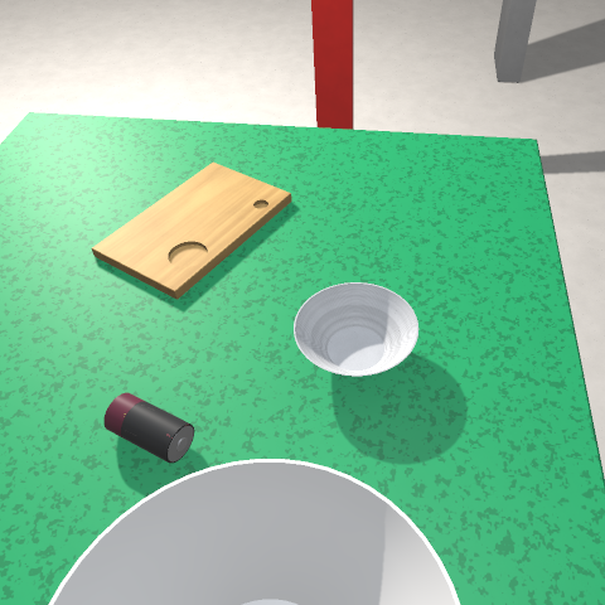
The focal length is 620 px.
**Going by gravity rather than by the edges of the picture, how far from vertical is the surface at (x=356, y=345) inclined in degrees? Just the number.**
90

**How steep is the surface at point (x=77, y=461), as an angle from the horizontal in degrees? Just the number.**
0

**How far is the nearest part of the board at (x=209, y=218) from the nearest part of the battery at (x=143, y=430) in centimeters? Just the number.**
10.1

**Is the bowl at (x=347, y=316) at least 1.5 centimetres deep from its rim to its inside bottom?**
yes

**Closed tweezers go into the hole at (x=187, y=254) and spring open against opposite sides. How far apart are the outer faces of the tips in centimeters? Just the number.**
3.2

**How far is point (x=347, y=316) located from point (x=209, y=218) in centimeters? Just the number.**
16.7

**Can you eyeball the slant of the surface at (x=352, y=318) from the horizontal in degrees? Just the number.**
45

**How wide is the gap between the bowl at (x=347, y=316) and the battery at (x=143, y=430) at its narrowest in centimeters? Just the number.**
8.2

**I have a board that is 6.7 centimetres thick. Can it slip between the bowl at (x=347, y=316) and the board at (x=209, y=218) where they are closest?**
yes

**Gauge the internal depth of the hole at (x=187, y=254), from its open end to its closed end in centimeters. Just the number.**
0.4

